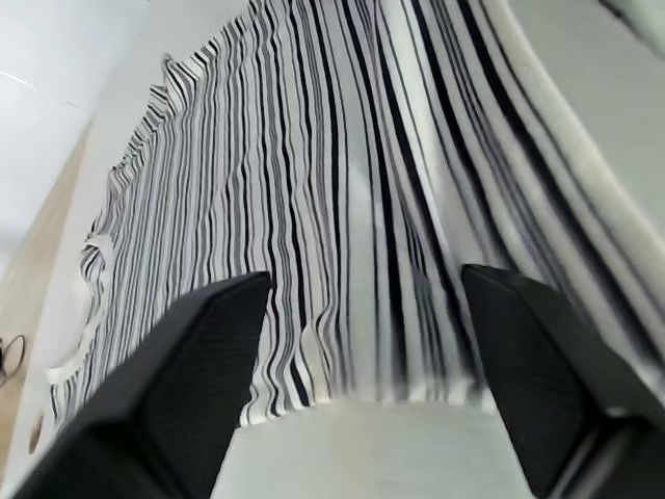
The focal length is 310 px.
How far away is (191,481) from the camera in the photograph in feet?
0.197

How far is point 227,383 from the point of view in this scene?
0.072m

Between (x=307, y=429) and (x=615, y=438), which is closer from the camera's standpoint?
(x=615, y=438)

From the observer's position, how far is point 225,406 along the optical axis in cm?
7.1

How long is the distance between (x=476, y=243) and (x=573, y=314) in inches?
1.60

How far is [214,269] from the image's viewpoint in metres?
0.180

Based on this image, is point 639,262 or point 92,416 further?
point 639,262

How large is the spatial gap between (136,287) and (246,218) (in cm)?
14.5

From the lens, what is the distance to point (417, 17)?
0.436 feet

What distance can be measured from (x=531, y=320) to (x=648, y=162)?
0.221 ft

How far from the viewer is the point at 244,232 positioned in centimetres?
17.9

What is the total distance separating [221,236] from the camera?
0.193 m

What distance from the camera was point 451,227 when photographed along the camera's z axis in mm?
103

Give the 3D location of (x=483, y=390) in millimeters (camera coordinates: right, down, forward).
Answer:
(39, 35, 90)

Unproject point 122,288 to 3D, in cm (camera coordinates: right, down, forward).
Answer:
(-19.8, 1.9, 27.9)

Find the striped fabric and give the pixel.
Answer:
(343, 230)

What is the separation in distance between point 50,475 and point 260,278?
0.183 feet

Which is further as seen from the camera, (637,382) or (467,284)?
(467,284)
